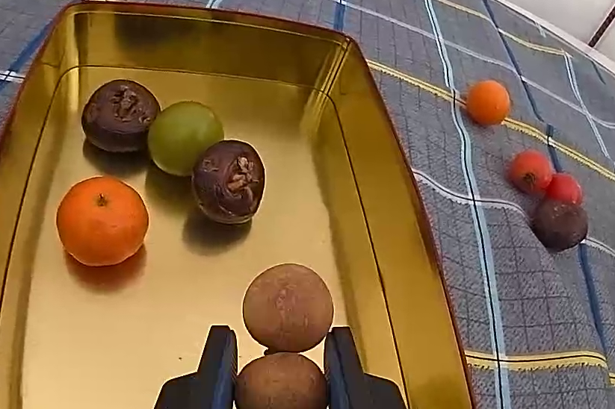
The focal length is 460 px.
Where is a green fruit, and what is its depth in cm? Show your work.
Position in the image: (182, 128)
Edges: (155, 163), (208, 107)
Size in pixels = sqrt((208 - 155)^2 + (163 - 107)^2) = 77 px
Actual size: about 3.6 cm
Distance = focal length * actual size / size in pixels = 460 * 3.6 / 77 = 21.5 cm
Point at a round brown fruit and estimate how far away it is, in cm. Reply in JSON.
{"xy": [278, 388], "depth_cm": 10.0}
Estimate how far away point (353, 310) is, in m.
0.21
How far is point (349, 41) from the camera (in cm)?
25.9
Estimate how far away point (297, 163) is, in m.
0.26
